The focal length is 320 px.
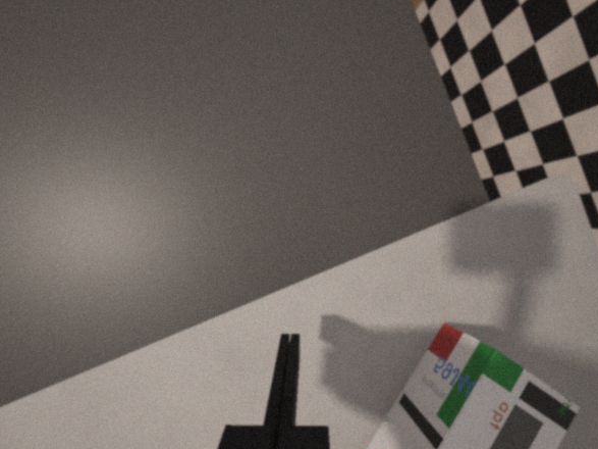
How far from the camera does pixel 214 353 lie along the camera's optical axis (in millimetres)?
196

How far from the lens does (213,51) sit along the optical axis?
0.663ft

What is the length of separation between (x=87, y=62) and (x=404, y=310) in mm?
249

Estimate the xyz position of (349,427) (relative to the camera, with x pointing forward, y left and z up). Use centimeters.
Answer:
(20.3, -3.3, -13.1)

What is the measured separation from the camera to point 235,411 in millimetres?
196

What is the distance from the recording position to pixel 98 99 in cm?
19.5

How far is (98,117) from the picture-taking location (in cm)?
19.4

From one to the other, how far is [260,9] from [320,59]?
0.048 metres

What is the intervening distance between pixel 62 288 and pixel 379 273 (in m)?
0.191

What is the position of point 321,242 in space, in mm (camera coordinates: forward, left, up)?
(206, -15, -12)

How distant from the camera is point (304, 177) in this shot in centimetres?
20.6

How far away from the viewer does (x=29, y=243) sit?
18.9 cm

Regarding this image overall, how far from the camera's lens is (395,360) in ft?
0.680

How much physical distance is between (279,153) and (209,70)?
66 mm
